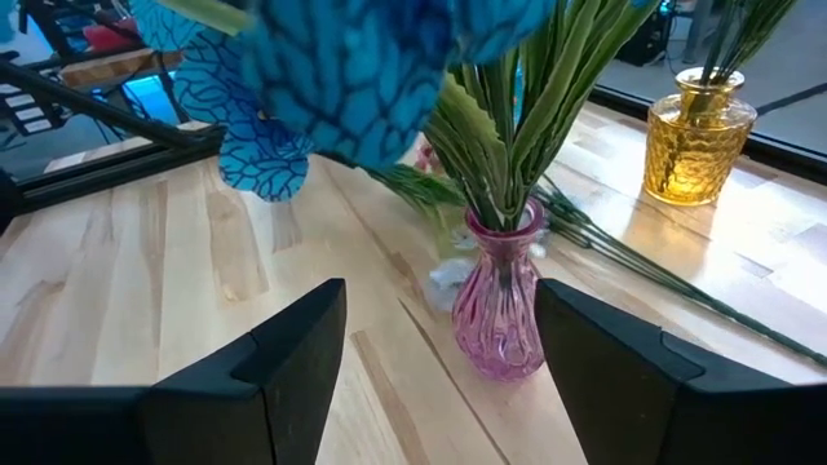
[request] With +z pointing forward from the camera, does the purple vase at pixel [495, 327] have the lesser z coordinate compared with the yellow vase at pixel [702, 120]?
[reply] yes
[request] If you swept your eyes up from the bottom edge of the picture, which of the purple vase at pixel [495, 327] or the yellow vase at pixel [702, 120] would you come to first?
[reply] the purple vase
[request] Suppose someone insists the purple vase at pixel [495, 327] is not closer to the camera than the yellow vase at pixel [702, 120]. Are they right or wrong?
[reply] wrong
[request] Claim one: the purple vase at pixel [495, 327] sits left of the yellow vase at pixel [702, 120]. Claim two: the purple vase at pixel [495, 327] sits right of the yellow vase at pixel [702, 120]. Which claim is true, the second claim or the first claim?
[reply] the first claim
[request] Which would survive longer if the image were gradually cropped from the right: the purple vase at pixel [495, 327] or the yellow vase at pixel [702, 120]?
[reply] the purple vase
